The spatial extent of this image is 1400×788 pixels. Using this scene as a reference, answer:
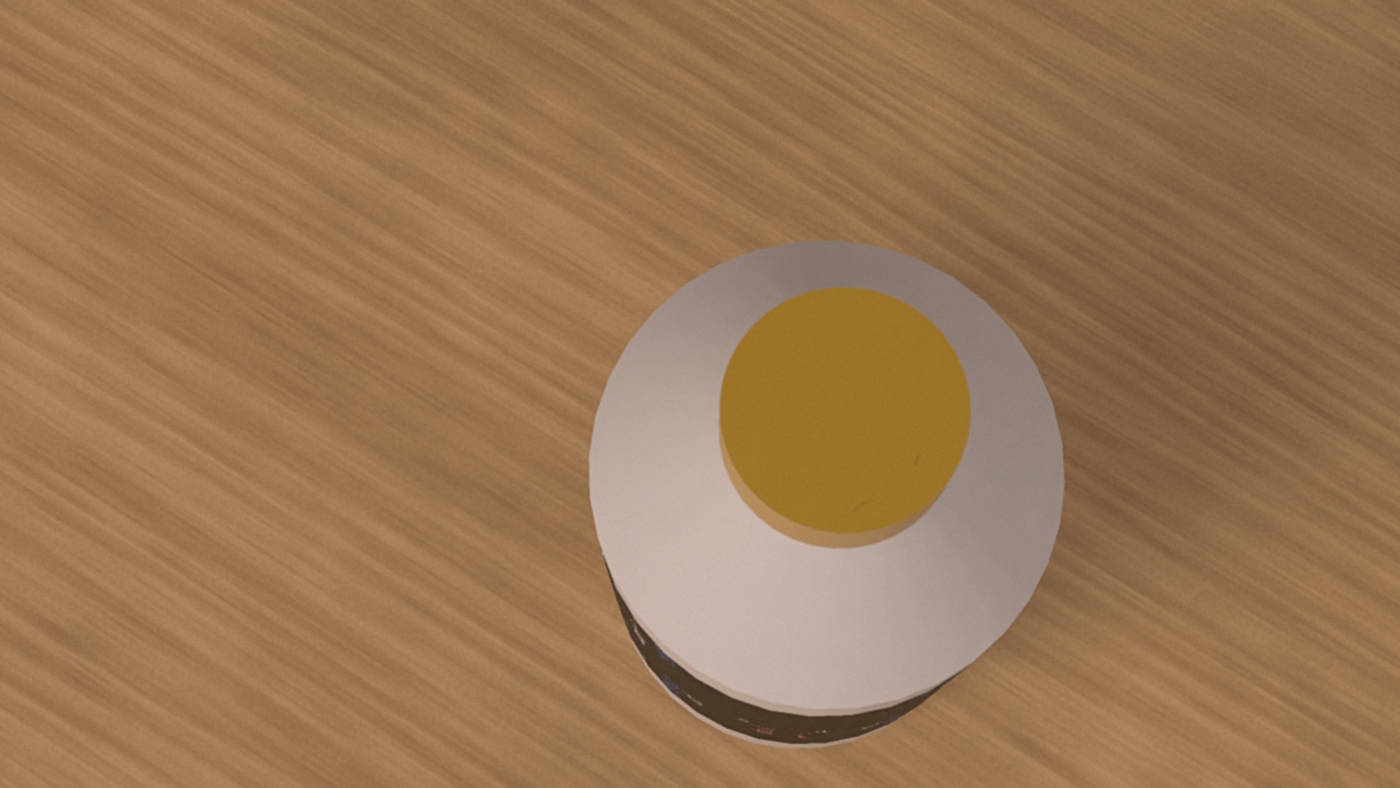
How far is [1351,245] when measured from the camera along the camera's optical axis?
42.5 centimetres

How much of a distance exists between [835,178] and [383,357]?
89mm

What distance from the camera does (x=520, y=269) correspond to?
1.390ft

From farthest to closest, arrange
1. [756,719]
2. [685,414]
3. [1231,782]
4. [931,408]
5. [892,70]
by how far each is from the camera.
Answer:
[892,70] > [1231,782] > [756,719] > [685,414] > [931,408]

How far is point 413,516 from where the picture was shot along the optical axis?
0.41 meters

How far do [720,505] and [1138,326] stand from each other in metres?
0.15

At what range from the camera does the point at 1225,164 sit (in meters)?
0.43

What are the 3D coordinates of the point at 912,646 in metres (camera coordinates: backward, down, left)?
(-0.306, 0.033, -0.028)

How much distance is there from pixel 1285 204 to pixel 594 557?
142 millimetres

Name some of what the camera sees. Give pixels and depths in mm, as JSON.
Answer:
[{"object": "bottle", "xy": [822, 489], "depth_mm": 275}]

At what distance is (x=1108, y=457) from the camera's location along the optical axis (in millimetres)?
417

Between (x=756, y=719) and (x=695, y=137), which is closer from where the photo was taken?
(x=756, y=719)

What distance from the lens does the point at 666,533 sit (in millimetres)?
304

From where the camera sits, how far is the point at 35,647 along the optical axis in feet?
1.34

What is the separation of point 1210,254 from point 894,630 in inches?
5.92

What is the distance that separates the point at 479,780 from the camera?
15.94 inches

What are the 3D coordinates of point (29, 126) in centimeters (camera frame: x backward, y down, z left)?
(-42.9, -4.9, 12.4)

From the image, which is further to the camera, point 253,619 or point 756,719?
point 253,619
